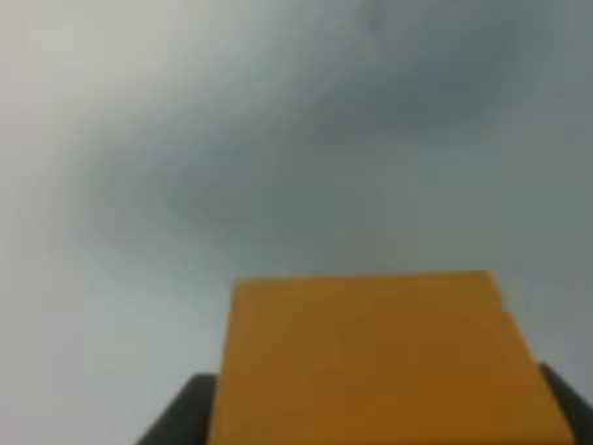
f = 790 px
point (534,309) / point (107,95) distance (cm) = 9.7
point (230,165) / point (184,116) distance (cm) = 1.2
point (271,167) / point (464,188) distance (cm) = 3.9
range to point (464,188) (cm) = 15.7
point (534,309) camera distance (cm) = 16.8
camera-to-point (271,167) distance (cm) = 15.3
depth to point (107,95) (cm) = 14.9
